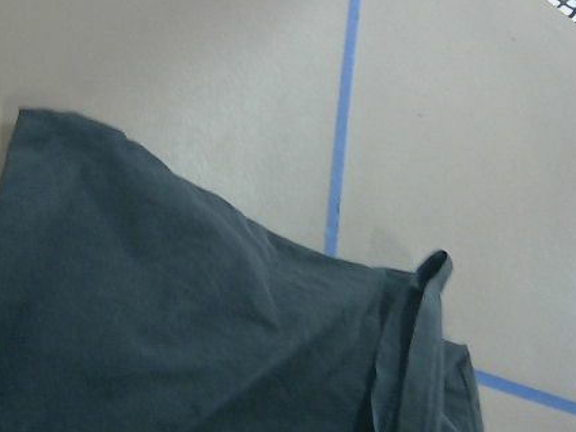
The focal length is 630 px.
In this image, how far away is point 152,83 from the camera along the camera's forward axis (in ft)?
1.21

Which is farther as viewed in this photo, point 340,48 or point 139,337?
point 340,48

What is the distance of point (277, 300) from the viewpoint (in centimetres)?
37.2

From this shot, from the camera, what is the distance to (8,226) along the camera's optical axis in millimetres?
288

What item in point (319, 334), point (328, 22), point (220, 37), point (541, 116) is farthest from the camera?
point (541, 116)

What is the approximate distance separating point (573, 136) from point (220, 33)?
38.7 centimetres

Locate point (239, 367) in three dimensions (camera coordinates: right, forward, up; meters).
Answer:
(-0.027, 0.345, -0.084)

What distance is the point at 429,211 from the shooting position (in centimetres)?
48.2

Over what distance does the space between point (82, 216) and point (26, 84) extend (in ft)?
0.25

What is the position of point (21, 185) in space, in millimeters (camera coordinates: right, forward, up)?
(-129, 297, 15)

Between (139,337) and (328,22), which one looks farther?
(328,22)

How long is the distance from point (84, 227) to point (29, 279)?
39 millimetres

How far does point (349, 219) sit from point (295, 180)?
49 millimetres

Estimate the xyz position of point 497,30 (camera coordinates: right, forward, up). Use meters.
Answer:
(0.190, 0.603, 0.168)

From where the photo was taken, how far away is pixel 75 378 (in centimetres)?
29.0

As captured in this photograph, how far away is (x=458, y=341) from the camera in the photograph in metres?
0.46

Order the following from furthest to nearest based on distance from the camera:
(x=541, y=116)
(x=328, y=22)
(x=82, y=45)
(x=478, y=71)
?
1. (x=541, y=116)
2. (x=478, y=71)
3. (x=328, y=22)
4. (x=82, y=45)

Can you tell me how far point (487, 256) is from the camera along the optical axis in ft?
1.67

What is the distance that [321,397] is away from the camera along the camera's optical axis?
0.37 meters

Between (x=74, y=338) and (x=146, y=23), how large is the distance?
19.3 cm

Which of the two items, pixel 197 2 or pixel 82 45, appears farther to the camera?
pixel 197 2

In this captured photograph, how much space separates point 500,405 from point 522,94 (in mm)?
285

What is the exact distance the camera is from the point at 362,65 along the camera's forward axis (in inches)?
18.93
